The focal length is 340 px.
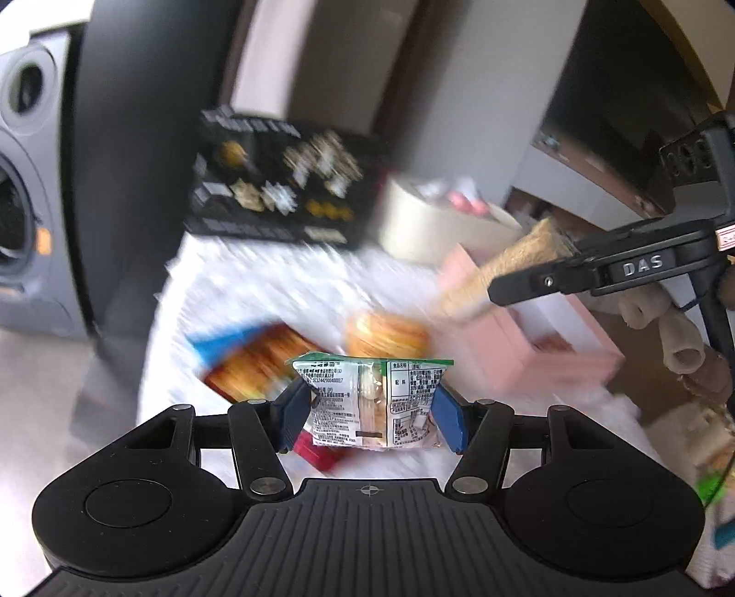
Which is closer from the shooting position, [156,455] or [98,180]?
[156,455]

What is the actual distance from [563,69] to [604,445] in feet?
4.776

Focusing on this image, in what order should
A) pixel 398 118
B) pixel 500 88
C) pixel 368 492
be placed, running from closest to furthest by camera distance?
pixel 368 492
pixel 500 88
pixel 398 118

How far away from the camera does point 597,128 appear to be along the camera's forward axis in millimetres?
1228

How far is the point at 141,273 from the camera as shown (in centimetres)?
68.1

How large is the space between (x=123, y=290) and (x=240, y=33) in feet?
2.110

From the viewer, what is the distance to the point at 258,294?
336 millimetres

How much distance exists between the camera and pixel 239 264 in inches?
14.23

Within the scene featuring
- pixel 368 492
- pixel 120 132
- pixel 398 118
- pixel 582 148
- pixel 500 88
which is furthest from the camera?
pixel 582 148

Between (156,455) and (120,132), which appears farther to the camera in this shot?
(120,132)

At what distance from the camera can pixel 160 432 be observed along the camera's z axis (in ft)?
0.238

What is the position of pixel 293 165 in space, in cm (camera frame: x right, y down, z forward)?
(-8.9, -16.5, 38.0)

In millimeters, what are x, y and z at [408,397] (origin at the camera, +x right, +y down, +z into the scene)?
(16, 38, 133)

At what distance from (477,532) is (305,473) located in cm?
18.0

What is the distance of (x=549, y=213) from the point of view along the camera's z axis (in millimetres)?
1735

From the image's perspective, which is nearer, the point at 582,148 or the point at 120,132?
the point at 120,132

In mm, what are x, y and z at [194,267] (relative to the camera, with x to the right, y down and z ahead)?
(-187, -38, 335)

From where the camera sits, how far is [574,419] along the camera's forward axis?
3.08 inches

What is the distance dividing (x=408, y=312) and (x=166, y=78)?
58.4cm

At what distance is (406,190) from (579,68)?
137.2cm

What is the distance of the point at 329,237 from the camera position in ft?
1.412

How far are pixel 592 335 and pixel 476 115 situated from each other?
0.943m

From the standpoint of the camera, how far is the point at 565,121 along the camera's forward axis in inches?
46.76
